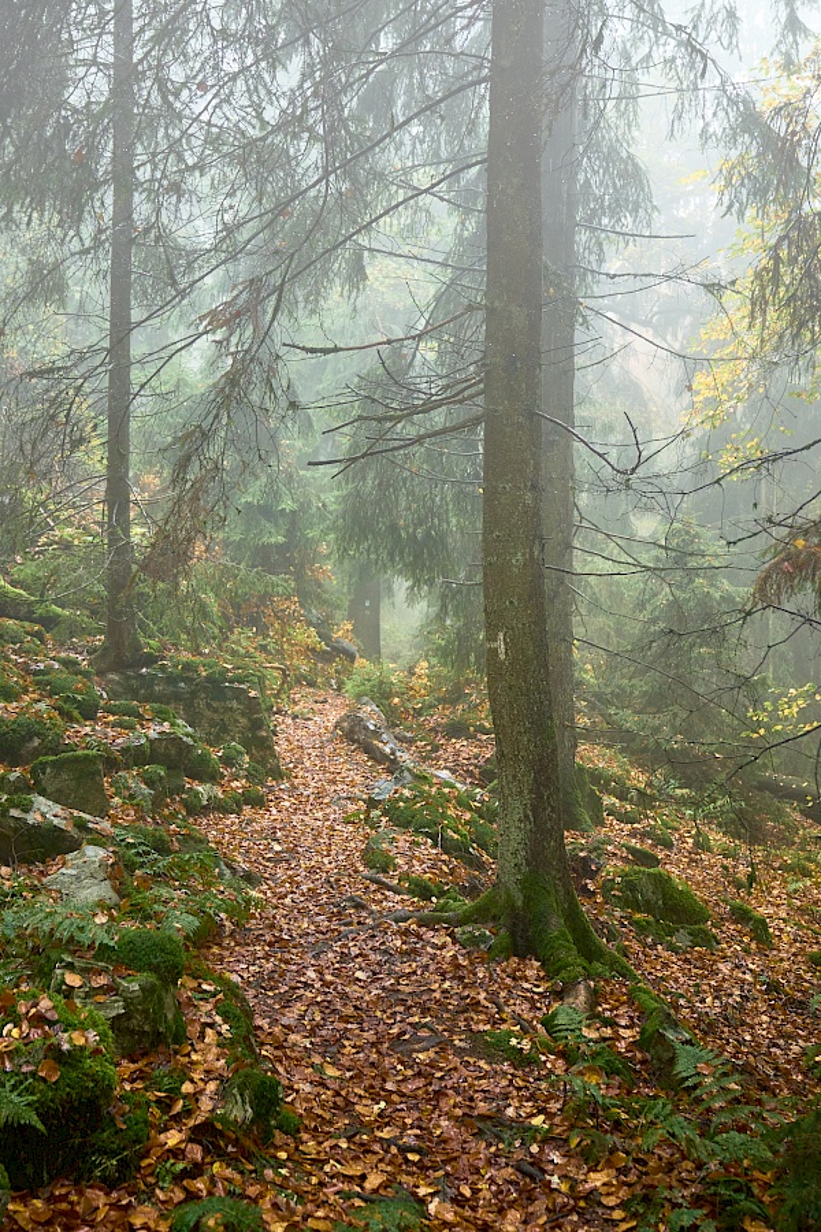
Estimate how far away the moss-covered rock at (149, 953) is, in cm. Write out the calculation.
Endpoints: (116, 942), (184, 968)
True span ≈ 37.6 cm
Span in the image = √((184 - 116)² + (968 - 942)²) = 73 px
Focal length ≈ 770 px
Distance = focal length × true span / span in the image = 770 × 37.6 / 73 = 396.6 cm
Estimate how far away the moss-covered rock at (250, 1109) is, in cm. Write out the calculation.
Endpoints: (261, 1069), (242, 1132)
True span ≈ 29.3 cm
Span in the image = √((261 - 242)² + (1132 - 1069)²) = 66 px
Distance = focal length × true span / span in the image = 770 × 29.3 / 66 = 341.8 cm
